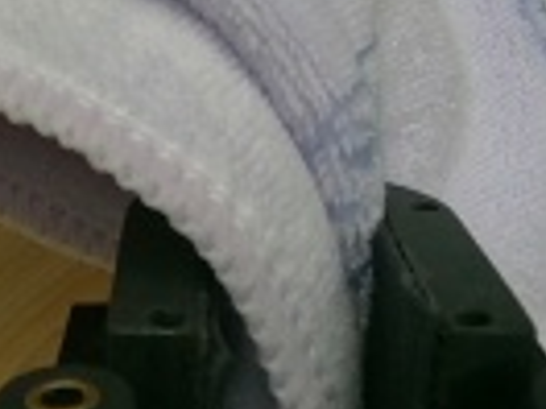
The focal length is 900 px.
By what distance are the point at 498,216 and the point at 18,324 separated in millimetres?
114

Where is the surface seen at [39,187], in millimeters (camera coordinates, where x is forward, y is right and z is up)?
(116, -31, 2)

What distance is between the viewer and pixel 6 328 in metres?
0.189

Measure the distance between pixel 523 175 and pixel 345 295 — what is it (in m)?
0.039

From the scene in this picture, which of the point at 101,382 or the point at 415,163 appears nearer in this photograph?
the point at 101,382

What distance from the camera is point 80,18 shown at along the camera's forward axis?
0.082 metres

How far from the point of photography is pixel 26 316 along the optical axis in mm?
191

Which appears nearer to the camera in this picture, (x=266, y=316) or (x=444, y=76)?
(x=266, y=316)

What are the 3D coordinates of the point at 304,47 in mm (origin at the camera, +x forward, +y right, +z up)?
(87, 3, 15)

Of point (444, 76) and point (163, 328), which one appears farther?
point (444, 76)

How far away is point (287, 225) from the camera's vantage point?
0.084 meters

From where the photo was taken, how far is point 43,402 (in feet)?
0.228

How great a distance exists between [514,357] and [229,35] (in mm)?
38

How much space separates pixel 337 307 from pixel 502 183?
3.7cm

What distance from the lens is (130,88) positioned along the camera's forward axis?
0.080 metres

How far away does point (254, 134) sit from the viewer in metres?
0.083

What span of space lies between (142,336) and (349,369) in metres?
0.026

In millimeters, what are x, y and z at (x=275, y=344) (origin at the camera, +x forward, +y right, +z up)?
(84, 0, -13)

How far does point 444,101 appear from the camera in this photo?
110 mm

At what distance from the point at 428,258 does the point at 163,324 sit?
0.027m

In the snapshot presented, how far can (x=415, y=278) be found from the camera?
8.5cm
